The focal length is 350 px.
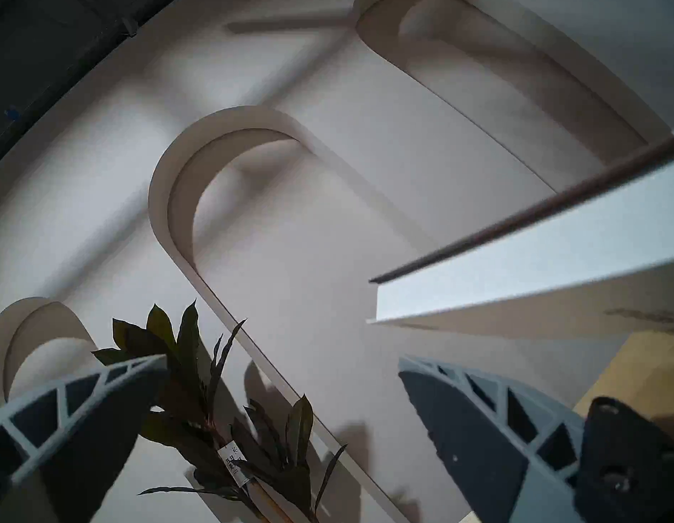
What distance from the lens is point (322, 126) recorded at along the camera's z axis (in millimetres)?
1469

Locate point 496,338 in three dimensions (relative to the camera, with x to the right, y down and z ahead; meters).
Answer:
(0.655, 0.311, 1.437)

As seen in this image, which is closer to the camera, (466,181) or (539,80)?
(466,181)

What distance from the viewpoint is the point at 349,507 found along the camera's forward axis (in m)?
1.14

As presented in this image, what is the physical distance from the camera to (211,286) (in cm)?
152.5

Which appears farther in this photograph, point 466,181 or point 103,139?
point 103,139

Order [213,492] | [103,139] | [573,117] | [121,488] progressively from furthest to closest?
[573,117], [103,139], [121,488], [213,492]

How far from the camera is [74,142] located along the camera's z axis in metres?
1.51

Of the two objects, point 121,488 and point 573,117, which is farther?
point 573,117

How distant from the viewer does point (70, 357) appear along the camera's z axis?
1.44 meters

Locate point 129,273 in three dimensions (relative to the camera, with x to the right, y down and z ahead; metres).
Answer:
(-0.869, 0.052, 1.346)

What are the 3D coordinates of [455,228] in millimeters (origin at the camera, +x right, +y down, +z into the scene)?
(455, -124, 1357)

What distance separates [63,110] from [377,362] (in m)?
2.05

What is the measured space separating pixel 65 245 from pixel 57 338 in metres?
0.48

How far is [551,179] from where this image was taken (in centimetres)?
159.1

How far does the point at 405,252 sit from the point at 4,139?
2196mm

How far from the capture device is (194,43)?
1605 millimetres

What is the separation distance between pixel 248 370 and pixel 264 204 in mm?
763

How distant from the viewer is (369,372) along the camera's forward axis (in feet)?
4.69

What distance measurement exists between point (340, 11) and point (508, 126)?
0.98 m

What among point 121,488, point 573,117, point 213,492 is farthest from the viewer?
point 573,117

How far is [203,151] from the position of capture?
1670 mm

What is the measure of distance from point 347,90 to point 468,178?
63.7cm
